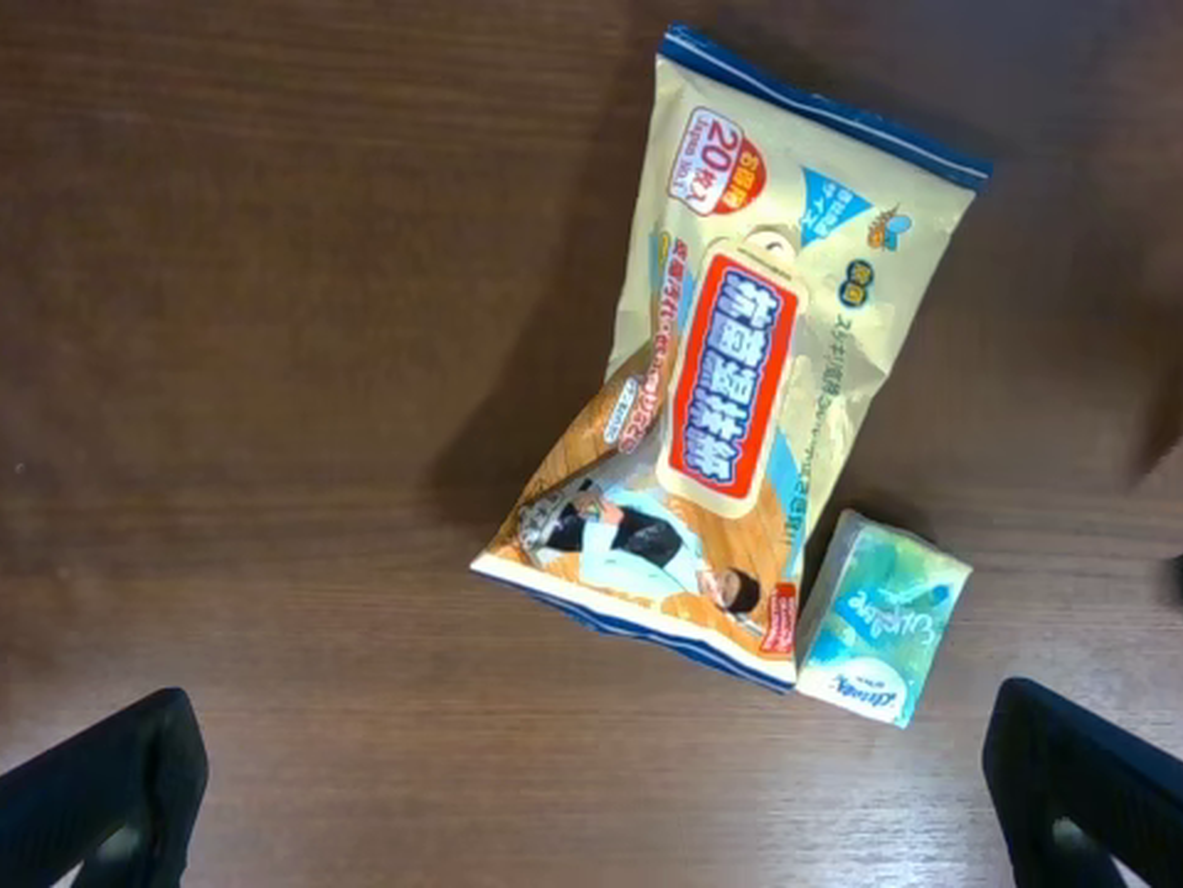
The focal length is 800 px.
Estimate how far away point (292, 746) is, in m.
0.333
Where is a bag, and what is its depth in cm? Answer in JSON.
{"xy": [760, 445], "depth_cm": 30.3}
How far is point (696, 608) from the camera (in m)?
0.296
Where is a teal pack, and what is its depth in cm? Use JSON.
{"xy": [886, 615], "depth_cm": 31.8}
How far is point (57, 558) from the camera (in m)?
0.317
